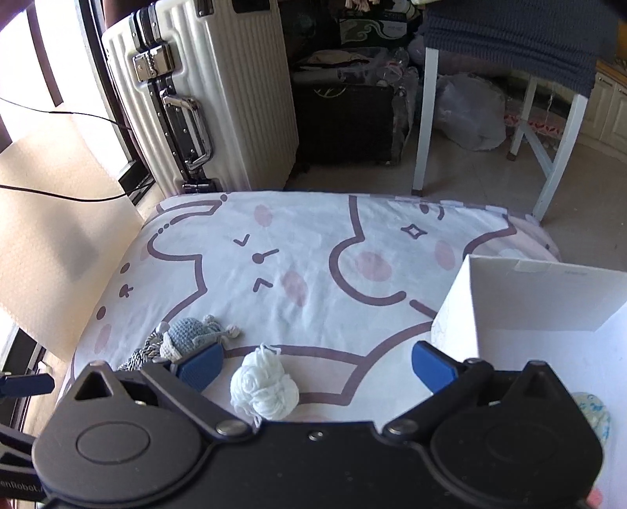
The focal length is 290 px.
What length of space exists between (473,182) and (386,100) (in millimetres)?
339

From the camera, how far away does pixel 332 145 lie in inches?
29.54

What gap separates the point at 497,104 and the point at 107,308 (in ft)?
3.894

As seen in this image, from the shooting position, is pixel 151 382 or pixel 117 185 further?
pixel 117 185

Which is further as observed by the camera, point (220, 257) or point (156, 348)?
point (220, 257)

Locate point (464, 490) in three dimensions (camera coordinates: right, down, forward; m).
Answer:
(0.025, 0.038, 0.034)

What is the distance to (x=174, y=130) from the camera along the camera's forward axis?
1.337 ft

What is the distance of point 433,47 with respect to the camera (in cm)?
38.9

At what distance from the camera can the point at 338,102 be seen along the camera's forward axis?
65.8cm

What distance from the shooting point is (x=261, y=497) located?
0.120 feet

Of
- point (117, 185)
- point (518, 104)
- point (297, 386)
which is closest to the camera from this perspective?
point (297, 386)

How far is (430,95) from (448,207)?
271 millimetres

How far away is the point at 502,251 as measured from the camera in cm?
34.9

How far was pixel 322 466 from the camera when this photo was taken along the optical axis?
45 millimetres

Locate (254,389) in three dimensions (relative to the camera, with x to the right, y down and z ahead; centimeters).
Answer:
(-5.2, 9.9, 22.3)

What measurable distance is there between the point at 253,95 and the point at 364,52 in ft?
2.230

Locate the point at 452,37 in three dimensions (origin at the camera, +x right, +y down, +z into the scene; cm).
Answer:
(24.0, -41.3, 35.2)

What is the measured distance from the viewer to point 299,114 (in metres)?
0.697

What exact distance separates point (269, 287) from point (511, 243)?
343mm

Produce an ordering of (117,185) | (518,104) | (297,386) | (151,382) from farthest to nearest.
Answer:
1. (518,104)
2. (117,185)
3. (297,386)
4. (151,382)

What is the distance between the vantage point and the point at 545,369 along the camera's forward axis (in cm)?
6.6

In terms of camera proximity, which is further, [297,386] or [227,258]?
[227,258]

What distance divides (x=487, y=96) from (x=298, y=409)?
1.049 m
